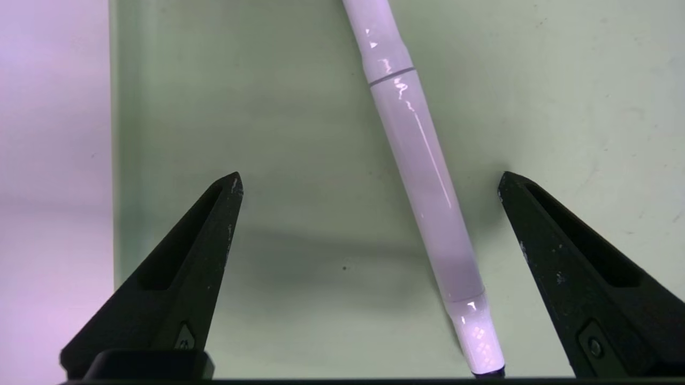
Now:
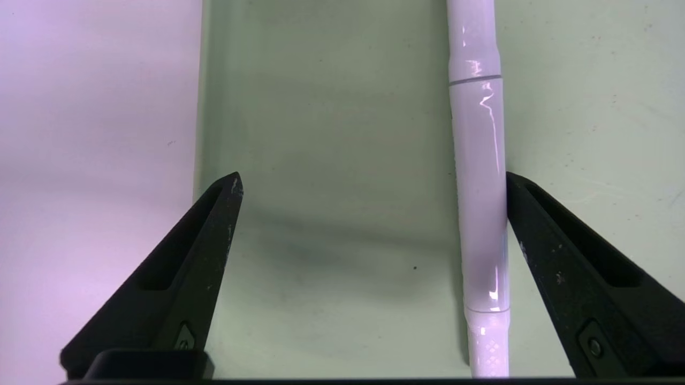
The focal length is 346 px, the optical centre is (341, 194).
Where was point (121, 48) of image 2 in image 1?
[20, 54]
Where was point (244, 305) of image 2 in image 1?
hidden
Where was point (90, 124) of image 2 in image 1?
out of view
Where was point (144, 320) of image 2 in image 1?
on the gripper
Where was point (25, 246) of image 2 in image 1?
out of view
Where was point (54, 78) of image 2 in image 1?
out of view
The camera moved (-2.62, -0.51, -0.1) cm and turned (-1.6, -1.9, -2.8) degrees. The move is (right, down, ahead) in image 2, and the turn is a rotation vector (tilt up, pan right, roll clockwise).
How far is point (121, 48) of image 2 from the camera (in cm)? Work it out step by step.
Same point in image 1: (20, 54)
Lens distortion: small
Corrected for the turn = (20, 54) rotated by (1.6, 1.9, 2.8) degrees = (44, 32)
Shift in x = 44 − 121 = -77 px
Pixels from centre = 44 − 341 = -297 px
Depth = (focal length × move right − pixels from centre × move ahead) / shift = (346 × (-2.62) − (-297) × (-0.1)) / (-77) = (-906.52 − 29.7) / (-77) = -936.22 / (-77) = 12.2 cm
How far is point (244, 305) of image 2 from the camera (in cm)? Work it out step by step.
Same point in image 1: hidden, so can't triangulate
Estimated depth ≈ 13.9 cm
